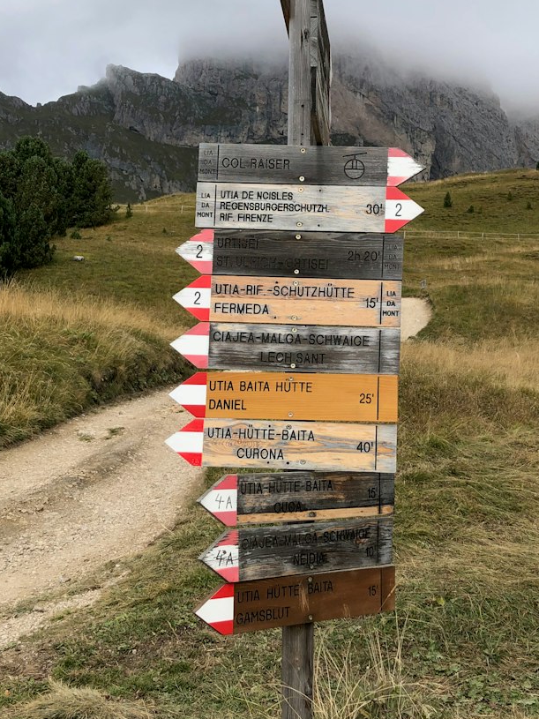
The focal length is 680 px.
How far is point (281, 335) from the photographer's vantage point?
310cm

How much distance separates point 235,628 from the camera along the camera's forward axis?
10.2 feet

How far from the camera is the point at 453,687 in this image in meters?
3.85

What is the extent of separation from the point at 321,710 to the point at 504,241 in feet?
153

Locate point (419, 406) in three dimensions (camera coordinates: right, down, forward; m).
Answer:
(2.29, 0.70, 10.27)

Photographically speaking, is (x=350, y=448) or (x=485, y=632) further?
(x=485, y=632)

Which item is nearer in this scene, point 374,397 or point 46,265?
point 374,397

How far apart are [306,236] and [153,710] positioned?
8.56 ft

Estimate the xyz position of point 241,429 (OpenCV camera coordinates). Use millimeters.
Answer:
(-123, 312, 3133)

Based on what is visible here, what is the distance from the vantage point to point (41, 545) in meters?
6.63

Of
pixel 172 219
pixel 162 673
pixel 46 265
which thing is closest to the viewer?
pixel 162 673

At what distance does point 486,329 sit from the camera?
21861mm

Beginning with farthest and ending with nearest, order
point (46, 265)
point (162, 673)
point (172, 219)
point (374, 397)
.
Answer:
point (172, 219)
point (46, 265)
point (162, 673)
point (374, 397)

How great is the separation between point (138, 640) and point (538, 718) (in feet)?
8.19

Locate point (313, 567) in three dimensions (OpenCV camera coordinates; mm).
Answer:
(204, 932, 3111)

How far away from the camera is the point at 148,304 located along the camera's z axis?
2275 centimetres

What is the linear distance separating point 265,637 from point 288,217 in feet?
9.77

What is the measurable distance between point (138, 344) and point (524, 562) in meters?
9.21

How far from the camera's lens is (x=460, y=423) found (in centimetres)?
949

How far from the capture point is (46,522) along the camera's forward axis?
712 cm

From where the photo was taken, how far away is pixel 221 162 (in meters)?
3.13

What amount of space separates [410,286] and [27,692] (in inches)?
1028

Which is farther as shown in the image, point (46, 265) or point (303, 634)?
point (46, 265)
